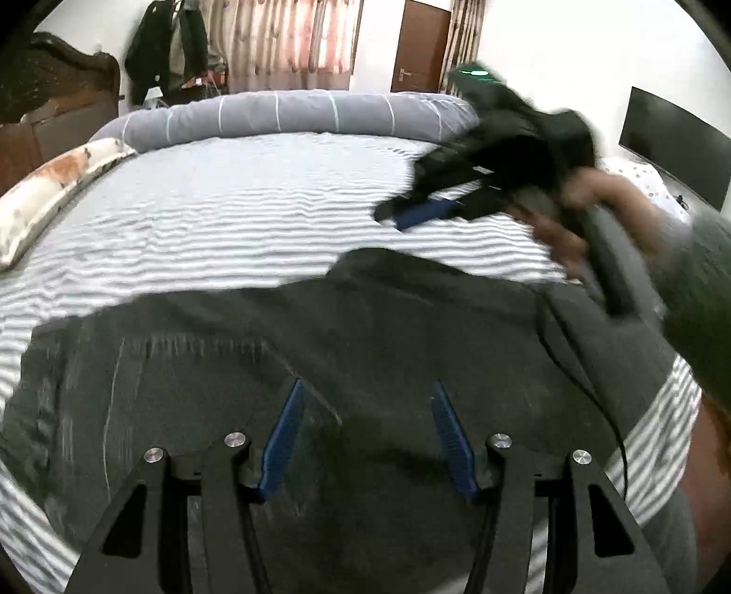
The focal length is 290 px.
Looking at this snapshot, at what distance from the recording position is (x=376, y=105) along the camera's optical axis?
32.71 inches

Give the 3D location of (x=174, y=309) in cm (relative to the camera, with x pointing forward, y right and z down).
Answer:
(17.1, -13.4, 0.8)

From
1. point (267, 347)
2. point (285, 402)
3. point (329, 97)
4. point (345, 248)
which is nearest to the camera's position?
point (285, 402)

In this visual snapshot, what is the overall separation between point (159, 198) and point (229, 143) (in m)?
0.393

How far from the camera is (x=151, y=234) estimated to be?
27.8 cm

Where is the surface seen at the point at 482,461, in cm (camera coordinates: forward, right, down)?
(6.5, 3.2, 4.5)

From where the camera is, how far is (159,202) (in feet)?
1.125

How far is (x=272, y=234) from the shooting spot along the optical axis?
0.989 ft

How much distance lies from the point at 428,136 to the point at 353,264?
0.914m

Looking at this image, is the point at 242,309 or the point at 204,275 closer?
the point at 242,309

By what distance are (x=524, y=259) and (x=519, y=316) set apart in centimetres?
13.8

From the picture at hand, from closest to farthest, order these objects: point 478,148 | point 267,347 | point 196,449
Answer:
point 196,449 → point 478,148 → point 267,347

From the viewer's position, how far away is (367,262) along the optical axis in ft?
0.823

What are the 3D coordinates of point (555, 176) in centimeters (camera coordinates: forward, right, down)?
(13.2, 11.2, -7.2)

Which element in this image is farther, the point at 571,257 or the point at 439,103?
the point at 439,103

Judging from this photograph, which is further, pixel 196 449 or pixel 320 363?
pixel 320 363

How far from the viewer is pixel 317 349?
0.587ft

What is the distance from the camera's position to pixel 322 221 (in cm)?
33.7

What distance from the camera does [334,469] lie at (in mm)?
126

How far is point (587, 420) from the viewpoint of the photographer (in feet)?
0.546

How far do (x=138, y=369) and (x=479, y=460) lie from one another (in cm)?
18.5

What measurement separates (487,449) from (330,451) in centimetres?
9.0

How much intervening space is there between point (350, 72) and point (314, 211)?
3209 millimetres
